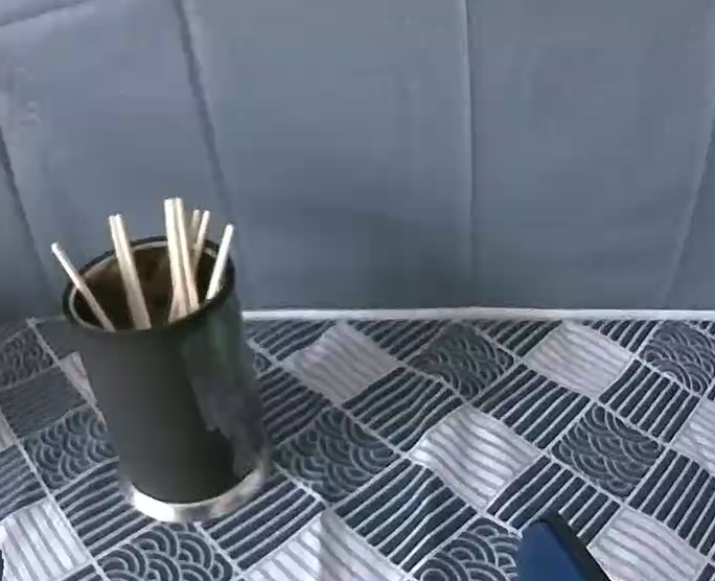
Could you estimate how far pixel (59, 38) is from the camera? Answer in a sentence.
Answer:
The estimated depth of pixel (59, 38) from the camera is 45.7 centimeters.
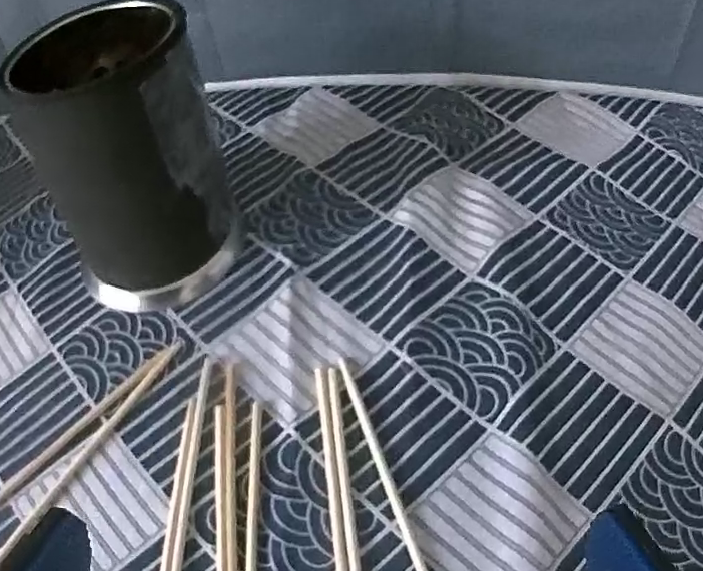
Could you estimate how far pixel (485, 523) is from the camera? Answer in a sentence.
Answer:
The estimated depth of pixel (485, 523) from the camera is 28.8 centimeters.
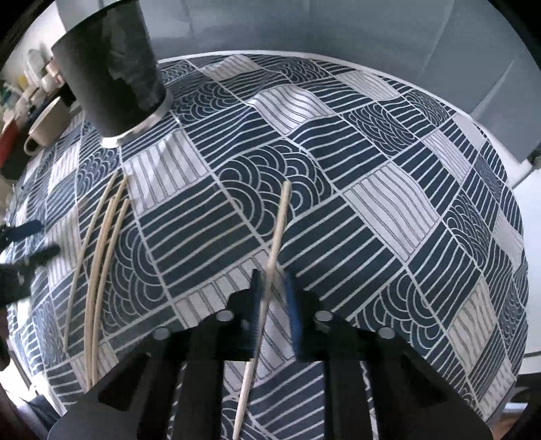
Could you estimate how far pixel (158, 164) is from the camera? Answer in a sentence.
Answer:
The estimated depth of pixel (158, 164) from the camera is 17.1 centimeters.
